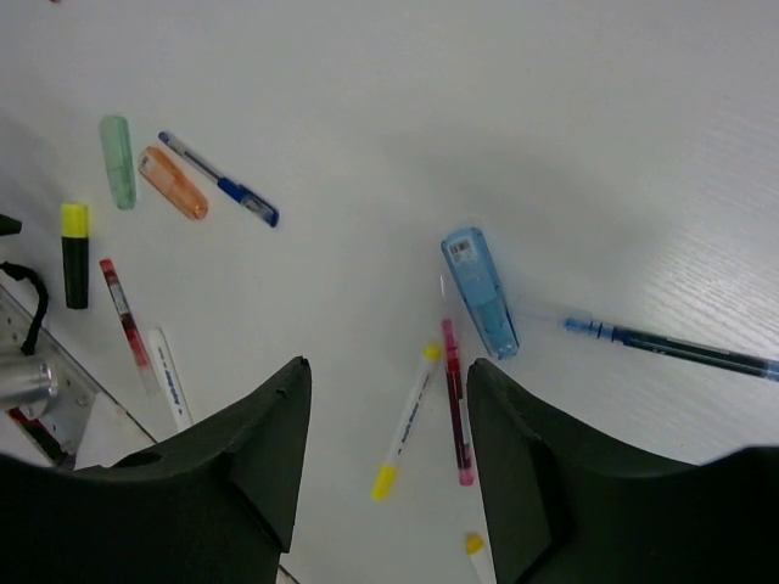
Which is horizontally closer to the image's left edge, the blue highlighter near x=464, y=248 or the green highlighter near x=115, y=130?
the green highlighter
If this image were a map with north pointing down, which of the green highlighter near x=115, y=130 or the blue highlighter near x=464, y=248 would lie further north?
the blue highlighter
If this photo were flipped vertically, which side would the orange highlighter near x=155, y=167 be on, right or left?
left
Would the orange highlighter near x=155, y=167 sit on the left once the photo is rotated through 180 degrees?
no
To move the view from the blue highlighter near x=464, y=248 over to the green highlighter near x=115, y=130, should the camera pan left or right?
left
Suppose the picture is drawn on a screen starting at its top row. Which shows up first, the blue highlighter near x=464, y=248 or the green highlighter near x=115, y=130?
the green highlighter
